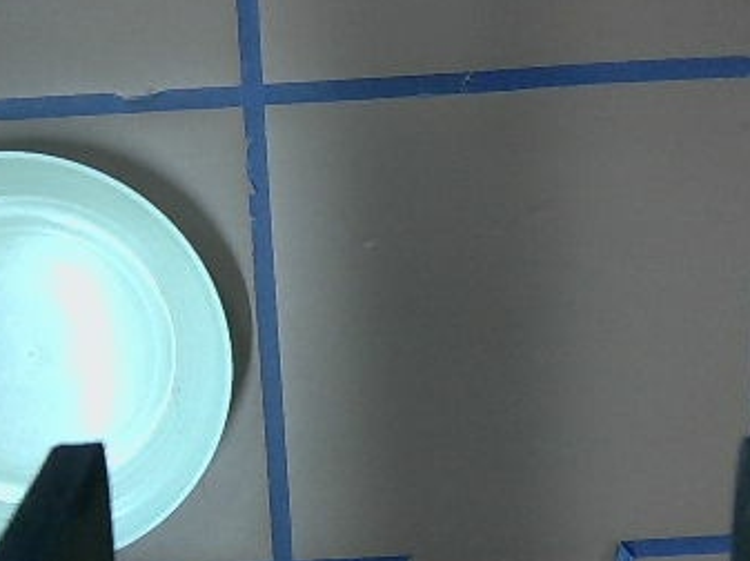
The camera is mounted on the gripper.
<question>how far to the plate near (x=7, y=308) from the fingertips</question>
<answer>376 mm</answer>
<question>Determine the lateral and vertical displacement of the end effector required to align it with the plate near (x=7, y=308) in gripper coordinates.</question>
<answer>left: 179 mm, down: 74 mm</answer>
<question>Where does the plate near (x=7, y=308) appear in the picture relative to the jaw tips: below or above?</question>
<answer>above</answer>
